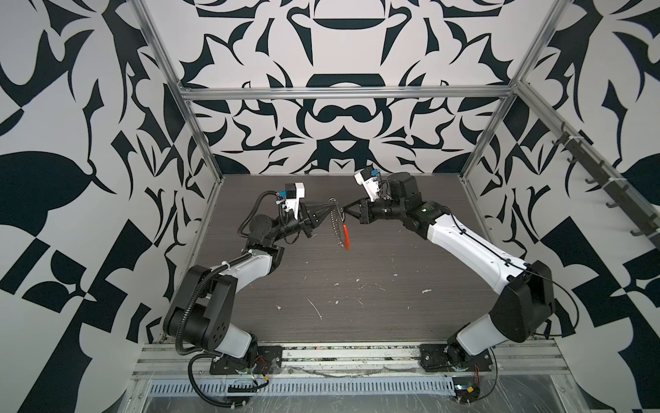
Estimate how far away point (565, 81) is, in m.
0.755
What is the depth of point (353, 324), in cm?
82.4
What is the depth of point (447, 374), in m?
0.732
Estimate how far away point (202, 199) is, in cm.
116.9
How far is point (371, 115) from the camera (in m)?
1.057
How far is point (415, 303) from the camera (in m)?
0.866
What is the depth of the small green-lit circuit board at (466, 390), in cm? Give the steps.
True span ~ 7.1 cm
Opposite edges: (453, 390), (479, 389)
Span in the image = sqrt((479 - 453)**2 + (390 - 389)**2) = 26 px
Focal length ~ 260 px
Distance = focal length * true span / span in the image = 260 * 7.1 / 26 = 71.0 cm
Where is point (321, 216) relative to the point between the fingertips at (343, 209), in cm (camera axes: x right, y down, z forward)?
-6.4, 1.9, -6.3
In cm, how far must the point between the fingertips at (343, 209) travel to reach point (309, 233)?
14.6
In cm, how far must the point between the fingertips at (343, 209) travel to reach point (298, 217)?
16.1
